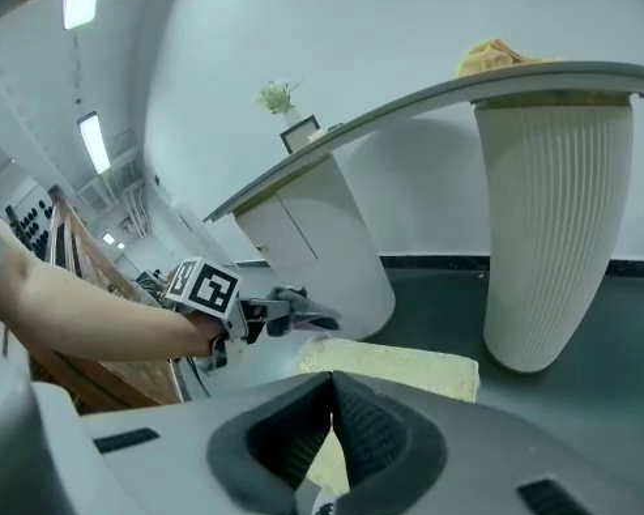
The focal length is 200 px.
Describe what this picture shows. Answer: A wrist-level view shows a gripper's dark jaws in front, a person's arm with a marker cube and another gripping device on the left, and a long table with pale, rounded supports against a plain wall.
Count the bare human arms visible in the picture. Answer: One arm.
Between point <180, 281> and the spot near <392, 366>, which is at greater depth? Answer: It would be the spot near <392, 366>.
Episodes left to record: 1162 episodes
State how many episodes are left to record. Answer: There are 1162 episodes left to record.
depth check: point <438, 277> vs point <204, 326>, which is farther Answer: Point <438, 277>, it's more distant.
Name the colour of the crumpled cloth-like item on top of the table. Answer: It is yellow.
